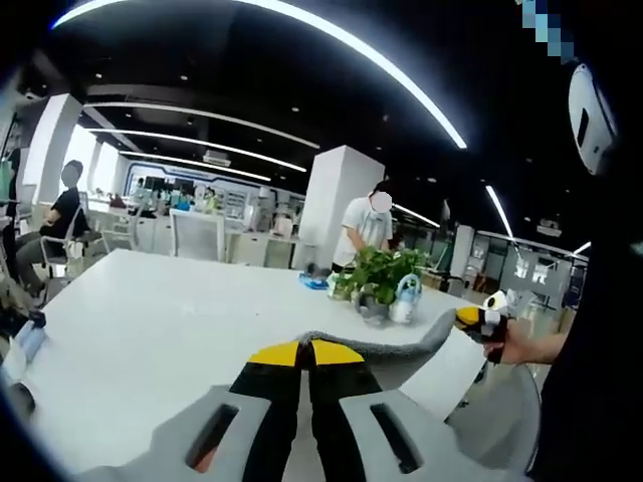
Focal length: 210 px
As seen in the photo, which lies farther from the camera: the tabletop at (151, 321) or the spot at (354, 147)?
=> the spot at (354, 147)
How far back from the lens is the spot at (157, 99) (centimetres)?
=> around 240.5 cm
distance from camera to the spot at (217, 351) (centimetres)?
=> around 40.7 cm
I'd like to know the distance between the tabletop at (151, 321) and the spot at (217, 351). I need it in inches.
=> around 8.2 in
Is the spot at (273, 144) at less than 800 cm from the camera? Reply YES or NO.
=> YES
